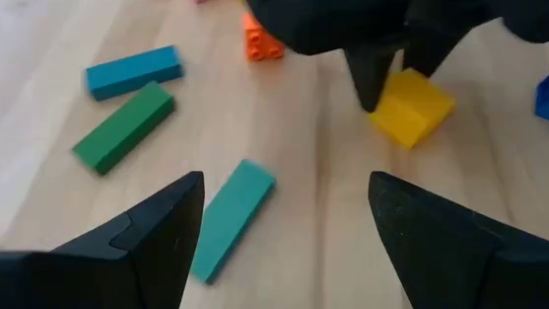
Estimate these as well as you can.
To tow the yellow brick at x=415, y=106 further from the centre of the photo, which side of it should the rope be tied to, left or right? right
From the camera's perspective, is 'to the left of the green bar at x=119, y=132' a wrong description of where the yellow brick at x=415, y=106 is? yes
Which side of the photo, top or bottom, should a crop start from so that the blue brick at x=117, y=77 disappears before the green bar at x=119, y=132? top
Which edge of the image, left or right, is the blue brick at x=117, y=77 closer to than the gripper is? left
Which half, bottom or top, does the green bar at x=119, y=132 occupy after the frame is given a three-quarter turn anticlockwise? top
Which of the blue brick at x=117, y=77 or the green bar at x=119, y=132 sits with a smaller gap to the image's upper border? the blue brick
